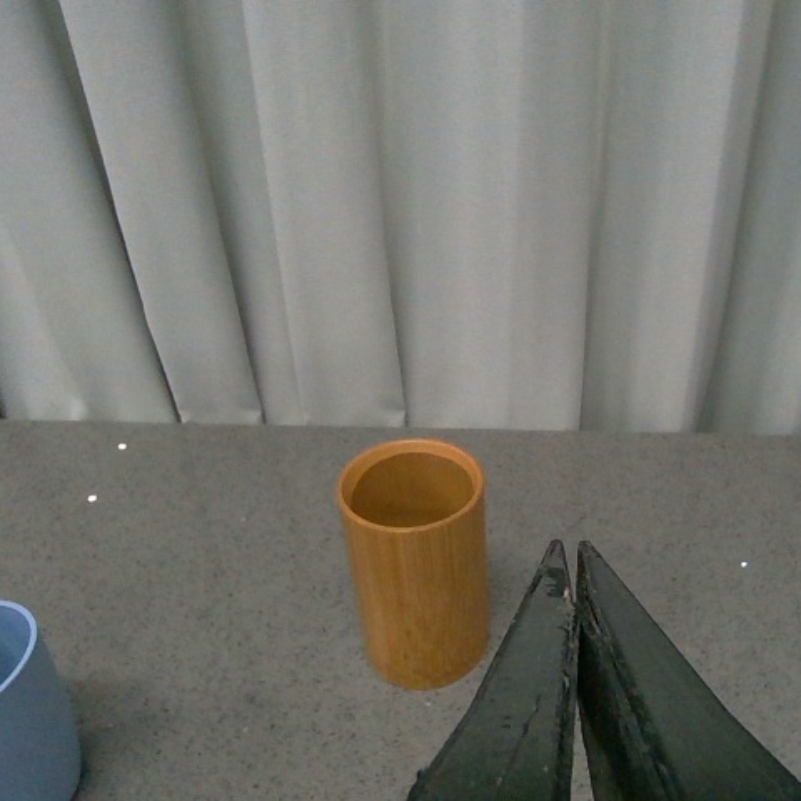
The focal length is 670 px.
End to end, the holder spans about 15.0 cm.
The true width of the holder is 7.8 cm.
The holder at [413, 563] lies at a distance from the blue cup at [15, 708] of about 18.7 cm.
